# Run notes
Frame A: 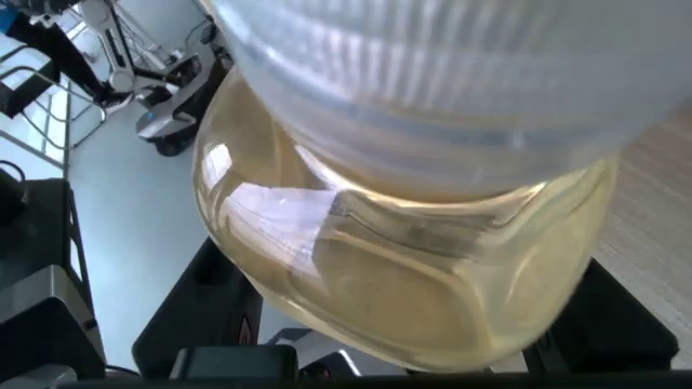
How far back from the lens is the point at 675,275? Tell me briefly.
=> Its depth is about 256 mm.
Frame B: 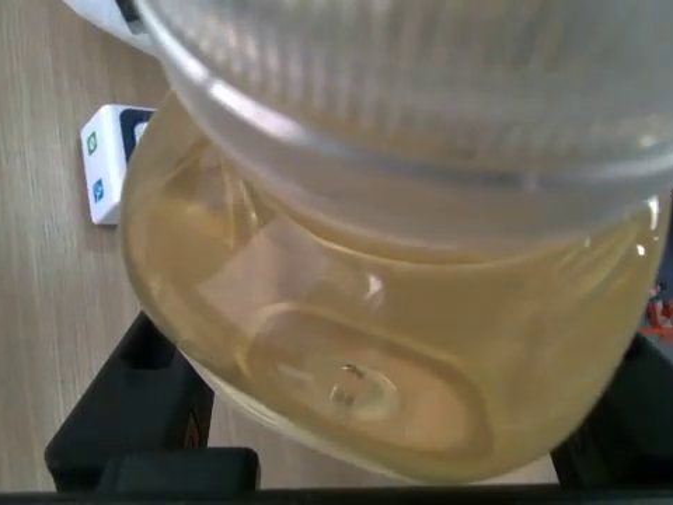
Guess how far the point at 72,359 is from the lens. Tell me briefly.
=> Roughly 344 mm.
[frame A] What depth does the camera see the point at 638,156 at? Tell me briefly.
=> The point at 638,156 sits about 312 mm away.
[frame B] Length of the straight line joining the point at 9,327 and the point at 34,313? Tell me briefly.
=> 19 mm or so.
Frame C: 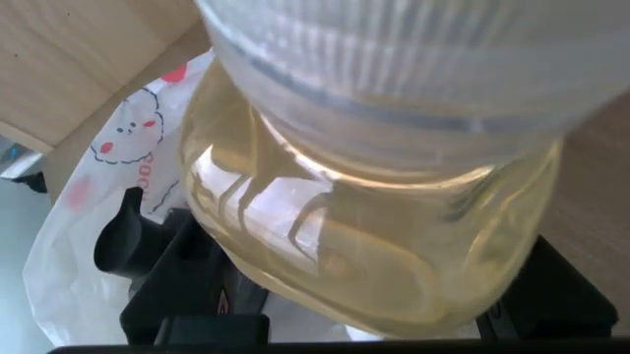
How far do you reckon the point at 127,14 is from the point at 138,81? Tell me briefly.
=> That's roughly 92 mm.
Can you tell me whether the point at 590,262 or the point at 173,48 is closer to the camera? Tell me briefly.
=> The point at 590,262 is the nearer one.
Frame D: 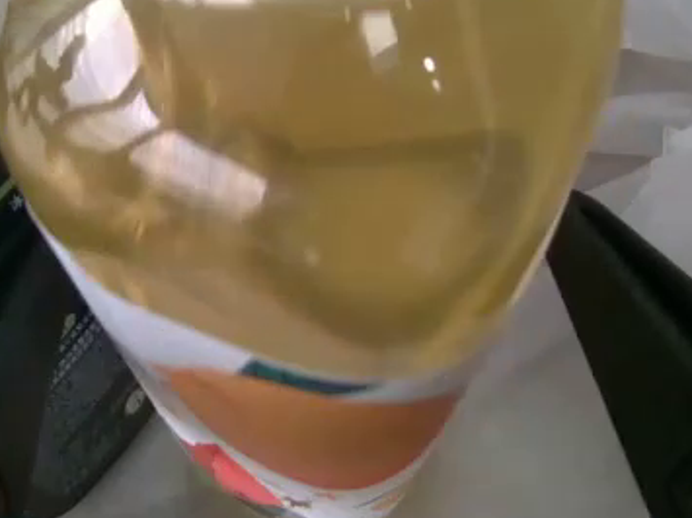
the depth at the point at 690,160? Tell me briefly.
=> 189 mm from the camera.
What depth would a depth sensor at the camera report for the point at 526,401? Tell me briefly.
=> Maybe 163 mm.
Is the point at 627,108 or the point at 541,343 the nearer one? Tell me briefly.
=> It's the point at 541,343.
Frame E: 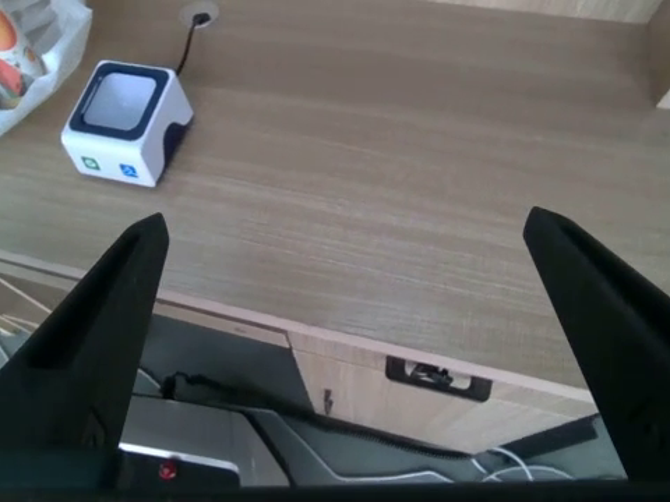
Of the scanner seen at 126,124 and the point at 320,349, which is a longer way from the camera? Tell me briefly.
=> The point at 320,349, by depth.
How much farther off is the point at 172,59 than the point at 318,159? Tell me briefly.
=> Close to 81 mm.
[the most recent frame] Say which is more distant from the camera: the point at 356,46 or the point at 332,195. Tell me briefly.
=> That would be the point at 356,46.
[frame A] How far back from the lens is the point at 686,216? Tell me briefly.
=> 273 mm from the camera.
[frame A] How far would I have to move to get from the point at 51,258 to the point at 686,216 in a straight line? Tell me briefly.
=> Somewhere around 627 mm.
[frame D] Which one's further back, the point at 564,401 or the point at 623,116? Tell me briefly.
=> Farther: the point at 623,116
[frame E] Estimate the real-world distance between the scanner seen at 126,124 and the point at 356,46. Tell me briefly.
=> Roughly 298 mm.
